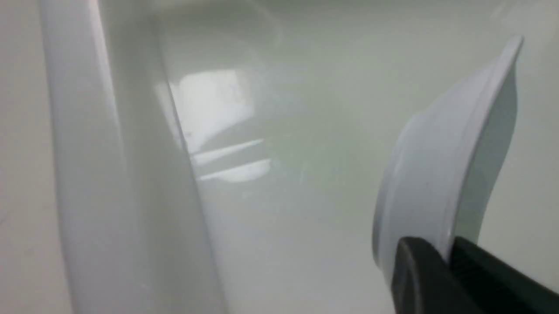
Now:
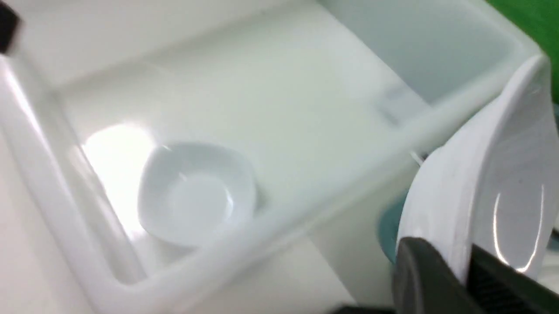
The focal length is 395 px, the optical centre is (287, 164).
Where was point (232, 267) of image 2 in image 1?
out of view
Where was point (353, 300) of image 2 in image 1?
out of view
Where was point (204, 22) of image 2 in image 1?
out of view
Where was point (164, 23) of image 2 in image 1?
out of view
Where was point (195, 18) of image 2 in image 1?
out of view
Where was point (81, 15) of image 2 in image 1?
out of view
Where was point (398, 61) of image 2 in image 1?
out of view
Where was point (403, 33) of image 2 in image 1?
out of view
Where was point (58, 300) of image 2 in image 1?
out of view
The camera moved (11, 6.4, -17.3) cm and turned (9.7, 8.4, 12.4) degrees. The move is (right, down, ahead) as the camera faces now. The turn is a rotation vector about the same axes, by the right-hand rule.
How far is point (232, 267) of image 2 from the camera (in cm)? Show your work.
Same point in image 1: out of view, so can't triangulate
Depth ≈ 28.1 cm
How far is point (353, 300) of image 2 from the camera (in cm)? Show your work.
Same point in image 1: out of view, so can't triangulate
Depth ≈ 41.6 cm
